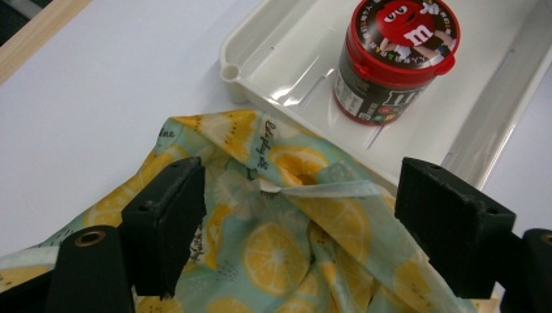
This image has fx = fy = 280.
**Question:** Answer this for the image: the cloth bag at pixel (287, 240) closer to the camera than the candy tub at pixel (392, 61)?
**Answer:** no

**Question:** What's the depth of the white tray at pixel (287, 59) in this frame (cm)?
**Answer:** 26.0 cm

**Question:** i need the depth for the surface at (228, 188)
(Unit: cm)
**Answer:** 18.7 cm

